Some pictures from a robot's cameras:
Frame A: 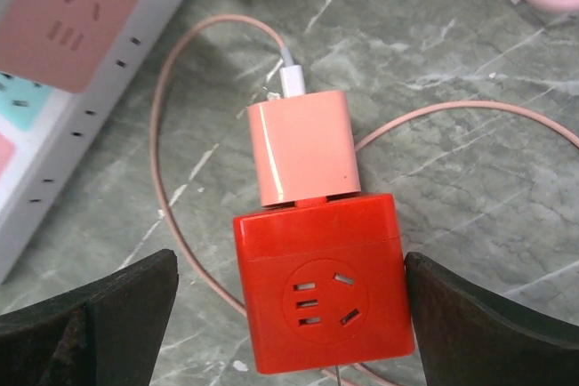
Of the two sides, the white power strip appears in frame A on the left.
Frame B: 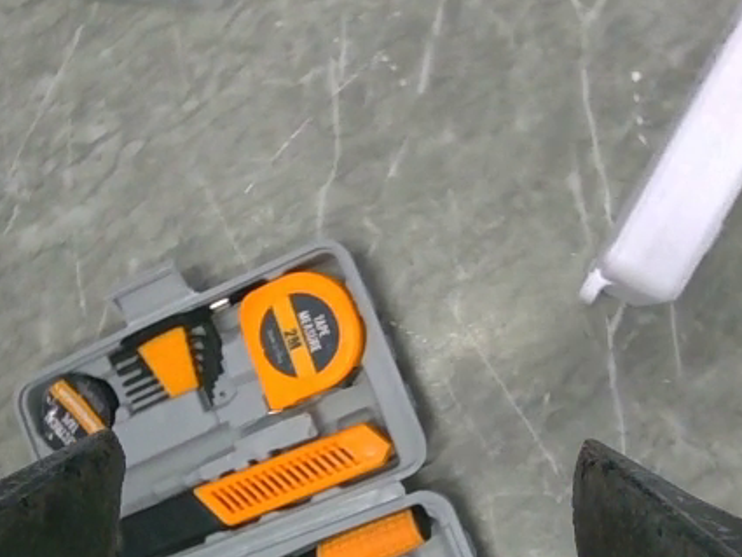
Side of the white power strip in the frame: right.
